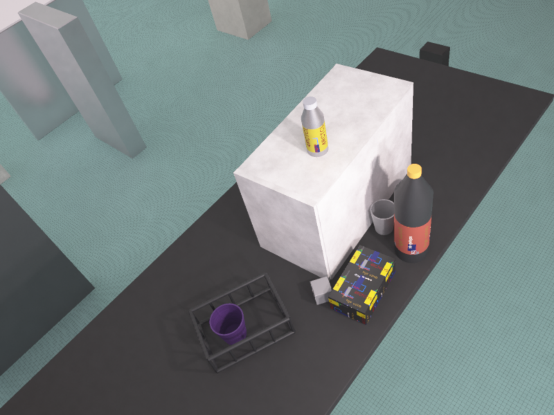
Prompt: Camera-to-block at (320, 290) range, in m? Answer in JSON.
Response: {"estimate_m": 1.22}

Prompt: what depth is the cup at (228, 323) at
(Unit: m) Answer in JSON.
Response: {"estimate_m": 1.25}

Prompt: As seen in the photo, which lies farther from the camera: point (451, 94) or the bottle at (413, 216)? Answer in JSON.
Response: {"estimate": "point (451, 94)"}

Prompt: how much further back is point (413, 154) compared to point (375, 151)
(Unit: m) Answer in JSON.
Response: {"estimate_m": 0.31}

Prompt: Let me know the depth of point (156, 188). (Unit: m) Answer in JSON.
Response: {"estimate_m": 2.86}

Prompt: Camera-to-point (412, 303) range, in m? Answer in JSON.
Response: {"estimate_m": 2.10}

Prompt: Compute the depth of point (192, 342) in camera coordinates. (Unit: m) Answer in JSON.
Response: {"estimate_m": 1.25}

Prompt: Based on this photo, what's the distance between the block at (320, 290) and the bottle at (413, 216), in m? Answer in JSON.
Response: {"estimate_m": 0.29}

